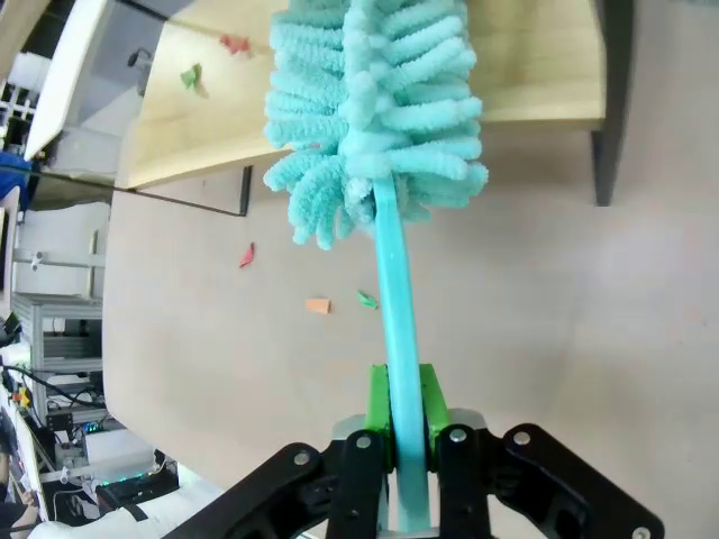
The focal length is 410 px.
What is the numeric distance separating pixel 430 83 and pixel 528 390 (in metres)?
0.259

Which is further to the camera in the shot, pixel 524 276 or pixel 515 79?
pixel 524 276

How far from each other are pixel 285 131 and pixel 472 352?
0.830ft

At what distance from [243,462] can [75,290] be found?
2854 mm

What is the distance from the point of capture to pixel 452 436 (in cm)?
10.4

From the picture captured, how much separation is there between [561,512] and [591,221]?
0.262 m

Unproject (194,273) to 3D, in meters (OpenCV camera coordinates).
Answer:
(-0.210, -0.009, 0.523)

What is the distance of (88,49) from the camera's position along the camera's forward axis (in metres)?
1.059

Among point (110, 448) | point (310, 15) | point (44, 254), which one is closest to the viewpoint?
point (310, 15)

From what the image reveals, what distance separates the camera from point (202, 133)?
0.283 m

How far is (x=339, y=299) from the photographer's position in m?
0.399

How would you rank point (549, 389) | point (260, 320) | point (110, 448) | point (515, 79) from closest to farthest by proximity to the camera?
point (515, 79)
point (549, 389)
point (260, 320)
point (110, 448)

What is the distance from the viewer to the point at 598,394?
0.886 feet

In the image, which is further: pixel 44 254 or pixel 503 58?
pixel 44 254

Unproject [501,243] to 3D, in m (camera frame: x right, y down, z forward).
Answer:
(0.123, -0.030, 0.319)

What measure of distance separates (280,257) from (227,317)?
11.0 cm

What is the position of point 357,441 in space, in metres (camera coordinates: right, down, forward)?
(0.002, 0.044, 0.104)

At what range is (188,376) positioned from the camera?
0.525 meters

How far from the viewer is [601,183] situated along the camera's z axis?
232 mm

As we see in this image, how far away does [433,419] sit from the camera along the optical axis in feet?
0.381

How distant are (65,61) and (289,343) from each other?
1652 millimetres

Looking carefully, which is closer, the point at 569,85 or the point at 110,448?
the point at 569,85

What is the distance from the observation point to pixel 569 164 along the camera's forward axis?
0.290 meters
